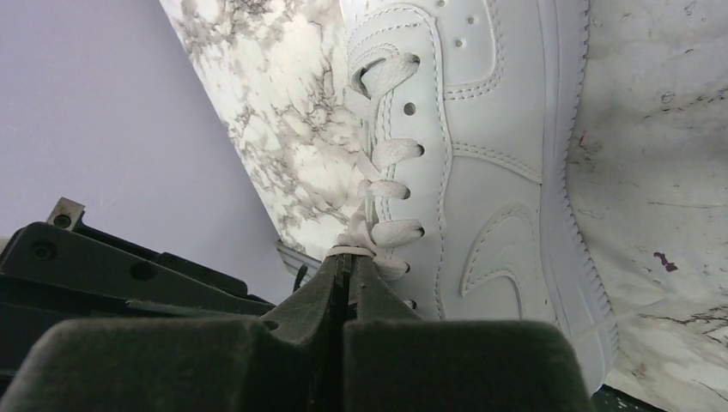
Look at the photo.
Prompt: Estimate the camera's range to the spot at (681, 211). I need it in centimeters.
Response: It's roughly 13.7 cm from the lens.

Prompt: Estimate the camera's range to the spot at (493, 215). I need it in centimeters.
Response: It's roughly 12.3 cm from the lens.

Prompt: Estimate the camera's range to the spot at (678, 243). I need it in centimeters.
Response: It's roughly 14.3 cm from the lens.

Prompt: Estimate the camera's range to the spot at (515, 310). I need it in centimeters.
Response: It's roughly 13.7 cm from the lens.

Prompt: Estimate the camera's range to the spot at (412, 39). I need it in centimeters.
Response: It's roughly 10.9 cm from the lens.

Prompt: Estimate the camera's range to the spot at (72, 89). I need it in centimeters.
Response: It's roughly 54.7 cm from the lens.

